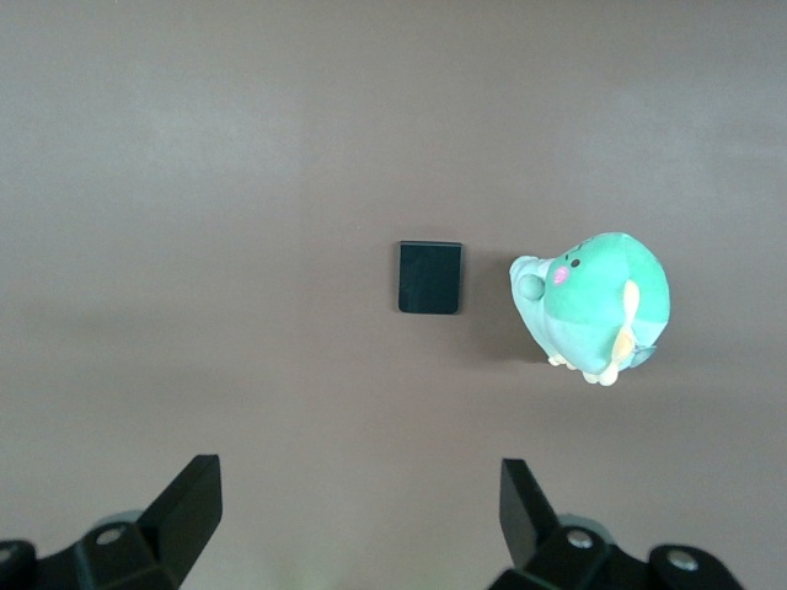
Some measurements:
For the plush, what's the left/right correction for the gripper? right: 178 millimeters
For the gripper to line up with the plush, what vertical move in the tool frame is needed? up: 26 millimeters
What is the depth gap between the gripper fingertips and the plush, along the approach direction only? about 230 millimeters
